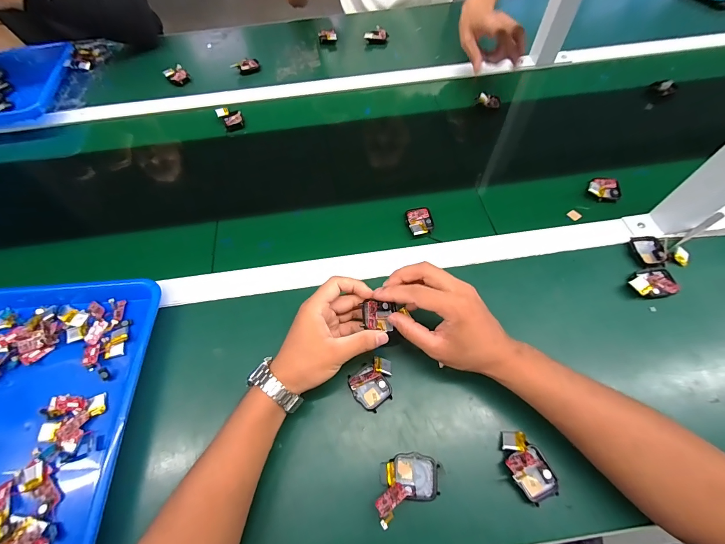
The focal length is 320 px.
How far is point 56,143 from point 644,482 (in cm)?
99.7

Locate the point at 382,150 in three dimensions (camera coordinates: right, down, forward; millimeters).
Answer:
(69, -428, 1136)

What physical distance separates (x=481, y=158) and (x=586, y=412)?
1014 millimetres

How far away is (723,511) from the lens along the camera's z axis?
244 mm

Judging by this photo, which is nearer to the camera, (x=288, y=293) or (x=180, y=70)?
(x=288, y=293)

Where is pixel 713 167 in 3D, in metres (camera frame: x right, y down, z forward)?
(0.411, -0.122, 0.378)

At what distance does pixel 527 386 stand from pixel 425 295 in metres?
0.128

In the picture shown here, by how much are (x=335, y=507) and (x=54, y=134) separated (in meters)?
0.810

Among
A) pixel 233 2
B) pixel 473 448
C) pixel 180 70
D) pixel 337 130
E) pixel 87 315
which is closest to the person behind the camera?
pixel 473 448

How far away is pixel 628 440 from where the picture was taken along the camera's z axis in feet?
0.903

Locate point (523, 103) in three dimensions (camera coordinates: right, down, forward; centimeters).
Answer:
(36.7, -38.4, 73.7)

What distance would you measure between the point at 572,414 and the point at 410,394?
0.154m

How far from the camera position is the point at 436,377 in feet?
1.227

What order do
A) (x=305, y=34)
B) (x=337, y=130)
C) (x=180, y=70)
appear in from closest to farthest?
(x=180, y=70) < (x=305, y=34) < (x=337, y=130)

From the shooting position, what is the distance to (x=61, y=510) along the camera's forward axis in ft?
1.043

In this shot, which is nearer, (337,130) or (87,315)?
(87,315)

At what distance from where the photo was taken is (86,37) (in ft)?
2.485

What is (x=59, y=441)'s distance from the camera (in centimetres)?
34.0

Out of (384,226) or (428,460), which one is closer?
(428,460)

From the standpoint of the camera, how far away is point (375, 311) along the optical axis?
1.133ft

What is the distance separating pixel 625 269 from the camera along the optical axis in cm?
42.0

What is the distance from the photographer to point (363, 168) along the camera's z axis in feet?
3.722
